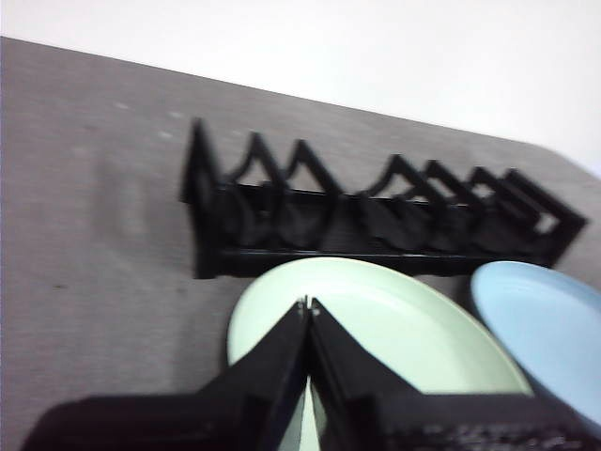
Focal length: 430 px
Operator: Say the move that gets the fingers lined up with the green plate near 420,334. I need it in centimetres.
Robot: right: 8.7 centimetres; down: 12.4 centimetres
Operator: Find the left/right offset of the blue plate near 543,314 relative to the tips of the gripper. I need it in centimetres.
Robot: right: 22.7 centimetres
Operator: How much farther forward along the approach axis is the green plate near 420,334 than the fingertips (centimetres)?
Robot: 17.7 centimetres
Operator: How far to go forward till I'm level with the blue plate near 543,314 (centimetres)?
Robot: 25.5 centimetres
